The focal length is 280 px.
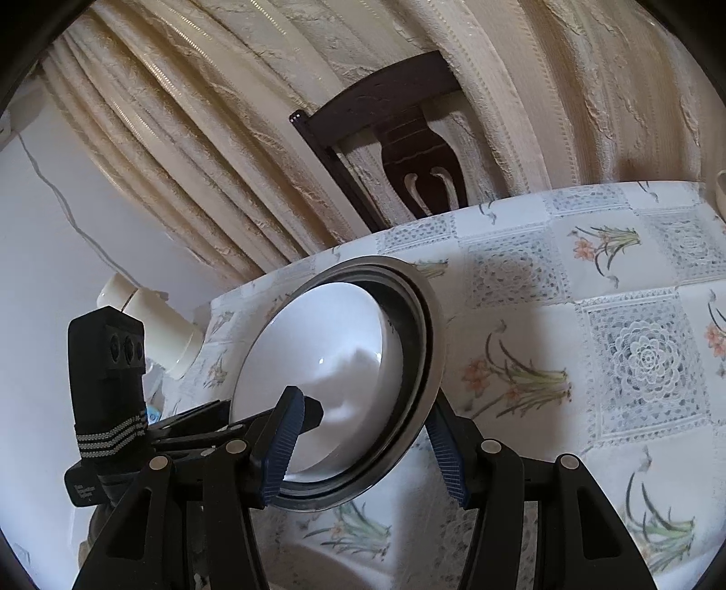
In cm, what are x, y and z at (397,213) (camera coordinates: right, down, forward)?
(8.1, -27.0, 67.8)

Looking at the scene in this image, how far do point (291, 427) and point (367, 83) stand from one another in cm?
56.0

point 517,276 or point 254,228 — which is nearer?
point 517,276

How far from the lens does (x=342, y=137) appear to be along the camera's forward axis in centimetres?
50.1

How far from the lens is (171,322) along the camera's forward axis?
1.481ft

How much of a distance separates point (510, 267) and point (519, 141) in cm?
27.0

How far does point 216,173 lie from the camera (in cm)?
58.3

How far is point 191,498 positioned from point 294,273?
38.3 centimetres

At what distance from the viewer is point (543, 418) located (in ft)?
0.446

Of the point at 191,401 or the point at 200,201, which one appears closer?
the point at 191,401

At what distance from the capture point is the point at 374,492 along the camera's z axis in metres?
0.164

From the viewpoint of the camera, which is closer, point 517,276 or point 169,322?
point 517,276

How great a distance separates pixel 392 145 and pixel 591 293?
1.556 feet

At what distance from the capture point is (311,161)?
57.5 centimetres

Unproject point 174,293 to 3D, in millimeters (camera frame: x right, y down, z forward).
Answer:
(-809, -109, 977)

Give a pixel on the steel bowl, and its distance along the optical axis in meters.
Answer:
[434,336], 0.122 meters

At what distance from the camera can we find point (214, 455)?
7.0 centimetres

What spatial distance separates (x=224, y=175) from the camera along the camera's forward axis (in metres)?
0.589
